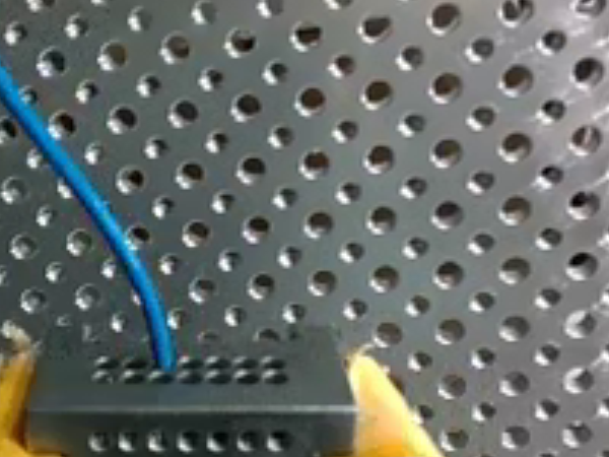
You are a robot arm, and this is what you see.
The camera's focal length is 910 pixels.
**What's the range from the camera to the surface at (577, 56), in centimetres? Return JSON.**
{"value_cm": 28.6}

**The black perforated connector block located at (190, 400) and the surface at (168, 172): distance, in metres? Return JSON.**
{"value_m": 0.178}

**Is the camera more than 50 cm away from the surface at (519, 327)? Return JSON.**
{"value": false}

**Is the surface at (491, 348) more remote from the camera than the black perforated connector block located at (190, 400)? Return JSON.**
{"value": true}

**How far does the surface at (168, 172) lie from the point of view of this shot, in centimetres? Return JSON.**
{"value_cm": 29.6}

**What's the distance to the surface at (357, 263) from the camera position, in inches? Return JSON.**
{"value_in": 12.0}

